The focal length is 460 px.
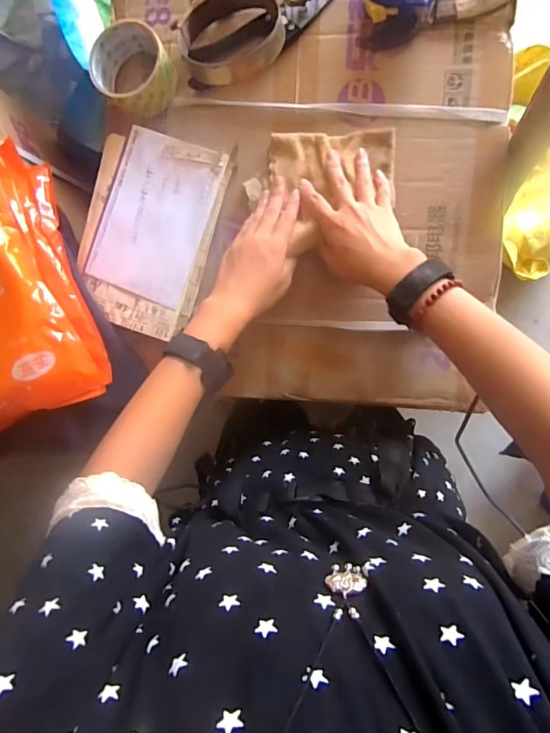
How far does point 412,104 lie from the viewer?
1.600 ft

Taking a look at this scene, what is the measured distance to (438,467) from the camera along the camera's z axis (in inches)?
19.29

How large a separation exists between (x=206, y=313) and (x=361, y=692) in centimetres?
32.9

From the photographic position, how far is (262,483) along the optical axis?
1.526ft

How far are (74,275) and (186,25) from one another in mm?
295

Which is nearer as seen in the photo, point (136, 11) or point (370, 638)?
point (370, 638)

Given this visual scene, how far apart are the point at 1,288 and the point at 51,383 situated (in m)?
0.101

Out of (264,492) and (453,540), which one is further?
(264,492)

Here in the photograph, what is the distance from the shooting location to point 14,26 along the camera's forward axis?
0.741 metres

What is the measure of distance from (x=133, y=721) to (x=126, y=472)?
199 mm

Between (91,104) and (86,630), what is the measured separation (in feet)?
2.241

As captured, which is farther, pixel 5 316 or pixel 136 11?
pixel 136 11

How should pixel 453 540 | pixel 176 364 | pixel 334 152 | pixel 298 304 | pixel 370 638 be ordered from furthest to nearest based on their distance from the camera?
1. pixel 298 304
2. pixel 334 152
3. pixel 176 364
4. pixel 453 540
5. pixel 370 638

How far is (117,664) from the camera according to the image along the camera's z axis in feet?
0.762

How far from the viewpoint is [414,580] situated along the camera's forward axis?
0.251 m

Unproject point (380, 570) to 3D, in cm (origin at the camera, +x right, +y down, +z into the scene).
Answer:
(6.0, 11.5, 26.1)

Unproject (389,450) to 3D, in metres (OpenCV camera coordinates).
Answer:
(0.119, 0.087, 0.479)

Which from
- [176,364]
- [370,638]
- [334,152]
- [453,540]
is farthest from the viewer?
[334,152]

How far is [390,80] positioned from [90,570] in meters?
0.538

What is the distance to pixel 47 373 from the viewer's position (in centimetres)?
45.2

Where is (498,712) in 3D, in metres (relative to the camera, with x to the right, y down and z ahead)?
(0.088, 0.136, 0.181)

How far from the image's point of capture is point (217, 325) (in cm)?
43.6

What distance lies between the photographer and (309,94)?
0.509 metres
